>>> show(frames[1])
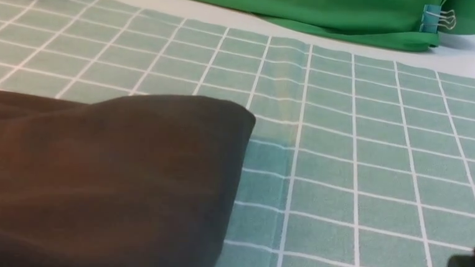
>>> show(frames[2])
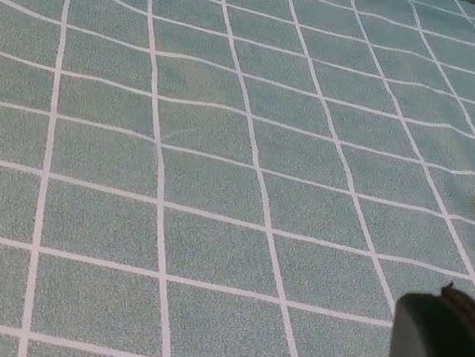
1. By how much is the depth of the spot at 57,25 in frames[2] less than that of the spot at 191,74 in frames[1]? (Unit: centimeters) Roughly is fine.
12 cm
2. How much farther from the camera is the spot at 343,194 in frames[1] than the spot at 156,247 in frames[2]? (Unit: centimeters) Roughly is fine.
8 cm
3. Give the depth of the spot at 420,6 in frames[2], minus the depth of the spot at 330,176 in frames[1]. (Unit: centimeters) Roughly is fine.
19 cm
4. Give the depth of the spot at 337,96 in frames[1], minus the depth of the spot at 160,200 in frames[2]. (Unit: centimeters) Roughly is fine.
19 cm
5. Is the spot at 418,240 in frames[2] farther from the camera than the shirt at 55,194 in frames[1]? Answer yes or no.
yes
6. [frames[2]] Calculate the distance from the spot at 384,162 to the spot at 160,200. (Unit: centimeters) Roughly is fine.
14 cm
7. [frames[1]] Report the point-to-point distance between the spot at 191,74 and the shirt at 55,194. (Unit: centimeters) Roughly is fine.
23 cm
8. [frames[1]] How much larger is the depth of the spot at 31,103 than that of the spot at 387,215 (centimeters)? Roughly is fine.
7 cm
